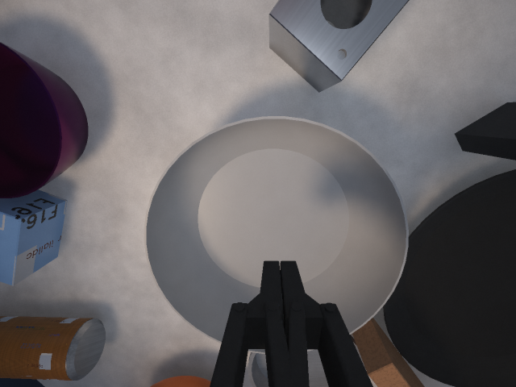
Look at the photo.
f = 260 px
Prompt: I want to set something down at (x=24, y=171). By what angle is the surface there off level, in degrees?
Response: 72

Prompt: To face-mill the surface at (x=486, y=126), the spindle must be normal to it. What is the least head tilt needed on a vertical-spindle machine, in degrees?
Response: 90

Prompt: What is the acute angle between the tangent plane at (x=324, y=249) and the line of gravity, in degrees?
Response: 90

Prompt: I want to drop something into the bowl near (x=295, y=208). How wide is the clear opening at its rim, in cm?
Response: 18.2

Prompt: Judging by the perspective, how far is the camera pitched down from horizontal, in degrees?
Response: 73

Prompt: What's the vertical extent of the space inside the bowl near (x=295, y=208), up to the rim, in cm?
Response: 4.9

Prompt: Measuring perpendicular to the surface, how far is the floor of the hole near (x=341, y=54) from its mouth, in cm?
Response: 0.3

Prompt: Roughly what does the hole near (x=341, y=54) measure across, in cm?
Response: 0.5

